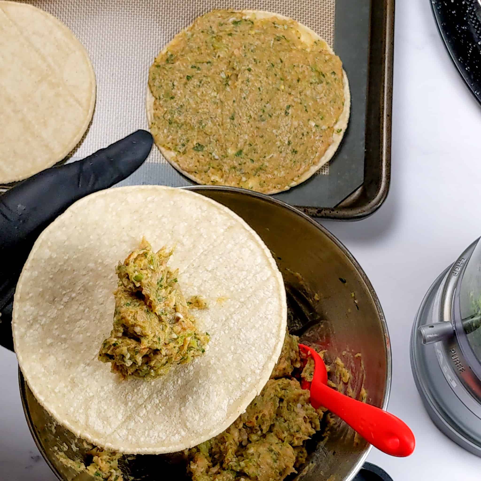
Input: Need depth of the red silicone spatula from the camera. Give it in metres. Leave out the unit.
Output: 0.448
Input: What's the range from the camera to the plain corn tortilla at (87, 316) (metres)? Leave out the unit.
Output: 0.419
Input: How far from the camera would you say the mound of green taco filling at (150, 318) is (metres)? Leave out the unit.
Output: 0.400
